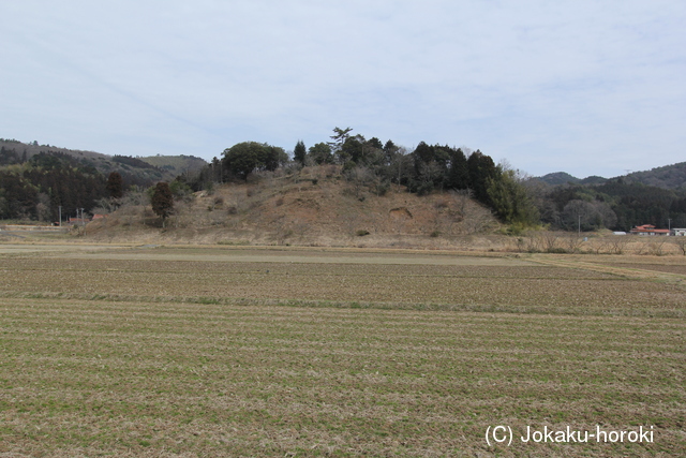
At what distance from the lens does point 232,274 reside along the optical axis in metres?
24.4

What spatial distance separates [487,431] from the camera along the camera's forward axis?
6.02 m

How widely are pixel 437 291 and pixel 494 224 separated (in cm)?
4631

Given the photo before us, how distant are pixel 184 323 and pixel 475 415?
8793 millimetres

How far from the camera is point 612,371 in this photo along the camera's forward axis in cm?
847

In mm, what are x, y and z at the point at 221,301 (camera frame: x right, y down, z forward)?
(-4528, 2713, 16141)

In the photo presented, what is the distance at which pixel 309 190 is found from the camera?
2778 inches

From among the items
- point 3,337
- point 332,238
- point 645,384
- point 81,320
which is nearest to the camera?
point 645,384

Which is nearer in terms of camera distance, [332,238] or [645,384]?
[645,384]

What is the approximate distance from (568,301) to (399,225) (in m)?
45.9

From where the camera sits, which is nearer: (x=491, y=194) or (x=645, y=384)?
(x=645, y=384)

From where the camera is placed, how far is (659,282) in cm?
2264

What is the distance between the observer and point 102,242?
5609 cm

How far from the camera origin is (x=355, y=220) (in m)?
61.8

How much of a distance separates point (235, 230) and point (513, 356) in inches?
2104

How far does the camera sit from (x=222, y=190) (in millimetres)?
77250

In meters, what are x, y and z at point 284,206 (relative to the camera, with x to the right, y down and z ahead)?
(-8.91, -3.43, 66.12)

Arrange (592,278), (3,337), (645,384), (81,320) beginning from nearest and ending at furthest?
1. (645,384)
2. (3,337)
3. (81,320)
4. (592,278)

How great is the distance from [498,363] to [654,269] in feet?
90.6

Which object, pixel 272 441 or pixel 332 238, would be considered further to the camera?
pixel 332 238

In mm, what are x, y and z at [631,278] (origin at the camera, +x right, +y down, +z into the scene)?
(16434, 2805, 24672)

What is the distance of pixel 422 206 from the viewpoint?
67.3 meters

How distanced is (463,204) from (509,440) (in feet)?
201
